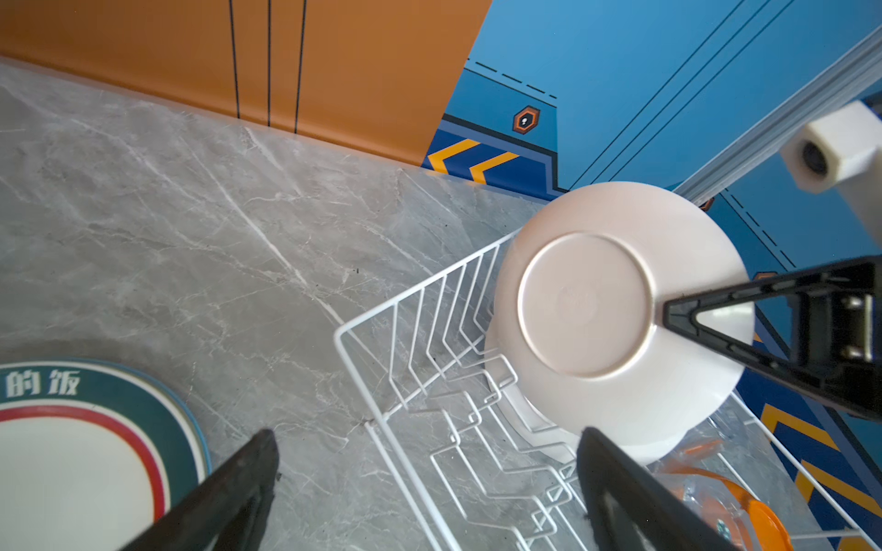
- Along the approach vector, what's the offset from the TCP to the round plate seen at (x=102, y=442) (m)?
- Approx. 0.066 m.
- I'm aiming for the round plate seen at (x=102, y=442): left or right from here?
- Left.
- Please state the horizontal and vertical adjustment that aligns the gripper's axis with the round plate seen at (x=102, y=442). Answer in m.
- Left by 0.200 m, then down by 0.087 m.
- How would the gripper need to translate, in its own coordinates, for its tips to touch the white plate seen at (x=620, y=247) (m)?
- Right by 0.134 m, then up by 0.005 m, then forward by 0.135 m.
